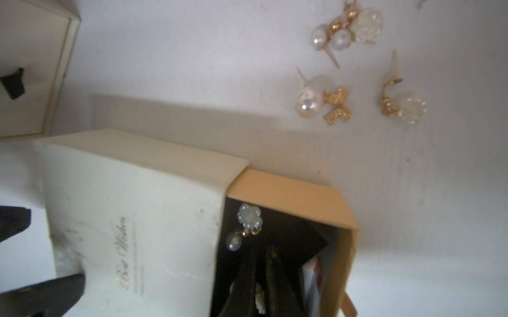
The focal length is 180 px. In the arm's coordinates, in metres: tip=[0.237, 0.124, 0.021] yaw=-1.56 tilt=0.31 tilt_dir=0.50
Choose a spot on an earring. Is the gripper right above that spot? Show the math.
Earring: pixel (410, 109)
Going straight down, the gripper lands at: (259, 239)
Gap right in the image ≈ 0.069 m
Gap up in the image ≈ 0.072 m
Image right, in the arm's axes = (cos(yaw), sin(yaw)) = (cos(-1.56), sin(-1.56)) = (0.011, -1.000)
Image up, in the arm's axes = (-sin(yaw), cos(yaw)) = (1.000, 0.011)
Move = gap right × image right + gap up × image up = 0.069 × (0.011, -1.000) + 0.072 × (1.000, 0.011) = (0.073, -0.068) m
Goal = tip + move = (0.237, 0.124) + (0.073, -0.068) = (0.310, 0.056) m
Length of the move = √(0.073² + (-0.068)²) = 0.100 m
Lined up (within 0.02 m)? 0.100 ≥ 0.02, so no
